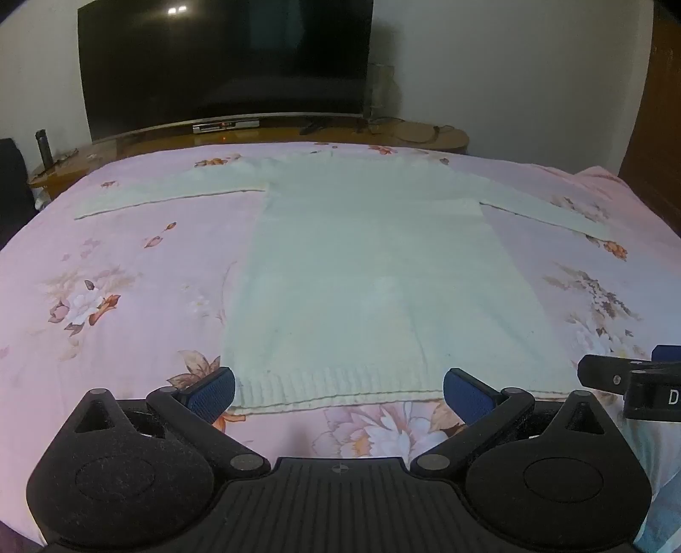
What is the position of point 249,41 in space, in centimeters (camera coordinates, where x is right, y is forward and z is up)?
(-32.1, 82.3, 88.0)

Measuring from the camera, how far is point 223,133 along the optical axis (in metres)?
1.059

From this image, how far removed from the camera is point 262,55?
0.870 m

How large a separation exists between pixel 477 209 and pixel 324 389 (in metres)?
0.438

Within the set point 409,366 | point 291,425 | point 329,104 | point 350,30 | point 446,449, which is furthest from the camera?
point 329,104

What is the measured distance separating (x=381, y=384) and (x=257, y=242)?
24.2cm

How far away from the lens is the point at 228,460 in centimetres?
6.1

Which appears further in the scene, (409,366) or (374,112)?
(374,112)

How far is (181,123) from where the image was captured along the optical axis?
3.283 ft

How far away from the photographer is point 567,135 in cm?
125.0

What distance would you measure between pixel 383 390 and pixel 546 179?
2.671 feet

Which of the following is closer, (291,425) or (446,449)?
(446,449)

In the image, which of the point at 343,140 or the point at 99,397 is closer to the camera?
the point at 99,397

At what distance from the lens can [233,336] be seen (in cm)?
28.6

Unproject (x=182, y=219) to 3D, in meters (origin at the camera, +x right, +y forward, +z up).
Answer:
(-0.240, 0.432, 0.111)

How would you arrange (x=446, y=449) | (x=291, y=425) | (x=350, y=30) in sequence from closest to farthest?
1. (x=446, y=449)
2. (x=291, y=425)
3. (x=350, y=30)

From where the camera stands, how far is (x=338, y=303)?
0.328 m

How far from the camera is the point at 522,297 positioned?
1.178 feet

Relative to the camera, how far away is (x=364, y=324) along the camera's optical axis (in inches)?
12.20

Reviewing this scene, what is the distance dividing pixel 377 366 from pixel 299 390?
72 mm

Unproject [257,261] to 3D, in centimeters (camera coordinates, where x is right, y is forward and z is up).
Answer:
(-9.9, 36.7, 3.6)

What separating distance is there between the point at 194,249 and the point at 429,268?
0.300m

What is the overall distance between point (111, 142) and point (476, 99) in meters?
1.676
